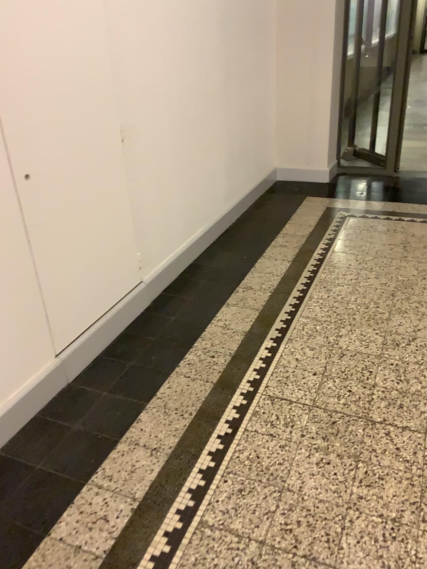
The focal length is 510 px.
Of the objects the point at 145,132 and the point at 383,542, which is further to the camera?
the point at 145,132

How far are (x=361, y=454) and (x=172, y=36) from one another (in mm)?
2153

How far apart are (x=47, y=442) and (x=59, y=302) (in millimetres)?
540

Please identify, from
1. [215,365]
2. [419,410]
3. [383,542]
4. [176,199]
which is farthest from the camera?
[176,199]

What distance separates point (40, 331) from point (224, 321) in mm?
896

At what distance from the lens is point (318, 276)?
9.51 feet

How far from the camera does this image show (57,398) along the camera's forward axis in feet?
6.74

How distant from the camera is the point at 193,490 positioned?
163cm

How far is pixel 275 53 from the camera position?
398 cm

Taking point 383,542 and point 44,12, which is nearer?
point 383,542

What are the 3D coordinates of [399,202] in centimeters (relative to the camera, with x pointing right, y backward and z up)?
(146, -396, 65)

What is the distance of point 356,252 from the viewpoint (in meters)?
3.15

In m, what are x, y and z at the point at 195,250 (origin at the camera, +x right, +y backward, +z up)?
(-0.11, -3.20, 0.22)

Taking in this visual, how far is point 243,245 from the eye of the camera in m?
3.32

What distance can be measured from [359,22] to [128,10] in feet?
9.08

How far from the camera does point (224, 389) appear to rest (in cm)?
207

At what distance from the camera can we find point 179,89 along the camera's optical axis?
8.99 feet

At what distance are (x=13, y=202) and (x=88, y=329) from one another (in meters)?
0.73

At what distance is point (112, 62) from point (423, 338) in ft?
6.00

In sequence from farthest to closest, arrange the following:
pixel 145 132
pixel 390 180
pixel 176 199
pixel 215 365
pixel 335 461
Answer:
pixel 390 180
pixel 176 199
pixel 145 132
pixel 215 365
pixel 335 461

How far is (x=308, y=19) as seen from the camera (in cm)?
391

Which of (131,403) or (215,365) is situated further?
(215,365)

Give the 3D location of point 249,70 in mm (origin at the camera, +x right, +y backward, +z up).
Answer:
(256, -3629, 1550)
